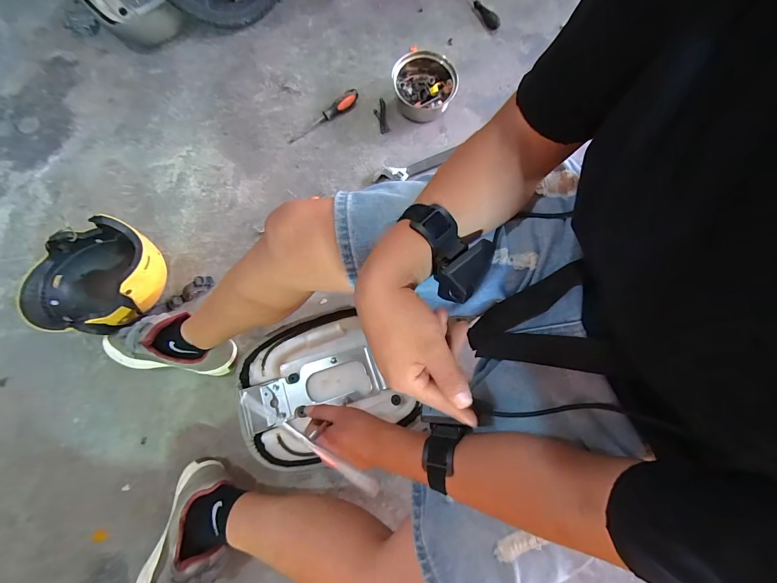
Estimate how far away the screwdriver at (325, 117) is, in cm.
88.4
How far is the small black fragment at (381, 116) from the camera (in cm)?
90.0
